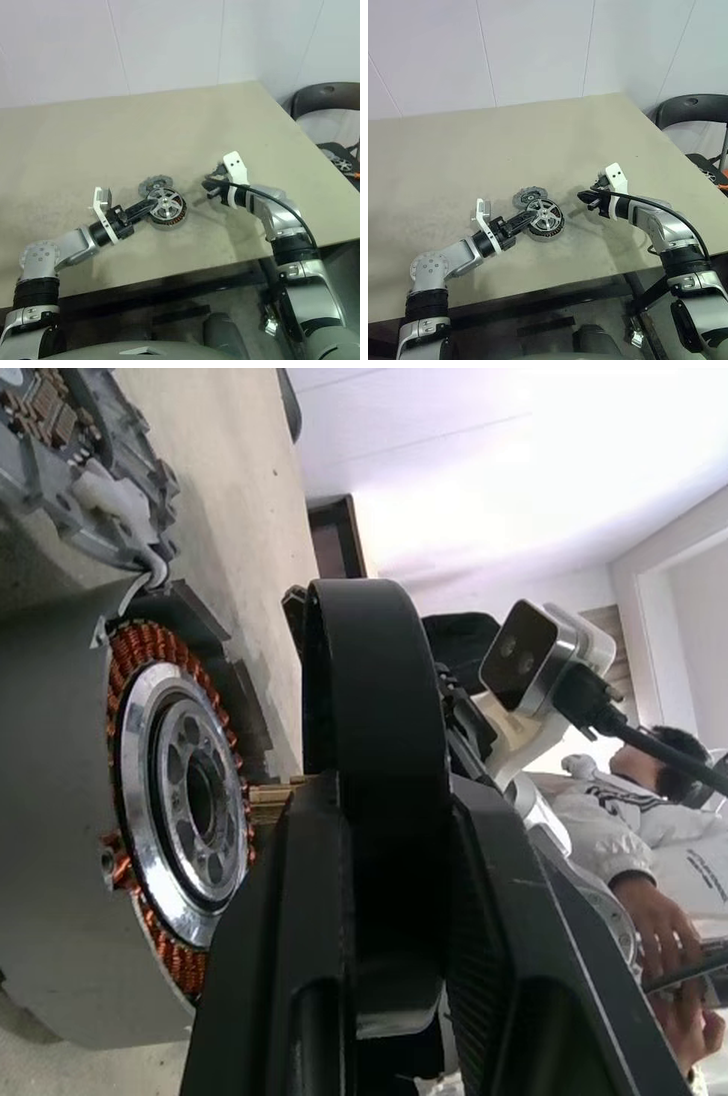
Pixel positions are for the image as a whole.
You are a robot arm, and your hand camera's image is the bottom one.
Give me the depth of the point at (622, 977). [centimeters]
6.2 cm
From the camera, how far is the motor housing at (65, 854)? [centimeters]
8.6 cm
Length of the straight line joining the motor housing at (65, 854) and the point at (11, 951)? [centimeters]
1.8 cm
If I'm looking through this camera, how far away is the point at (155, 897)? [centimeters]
9.7 cm
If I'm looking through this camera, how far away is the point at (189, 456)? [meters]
0.244 m
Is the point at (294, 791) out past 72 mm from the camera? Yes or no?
Yes
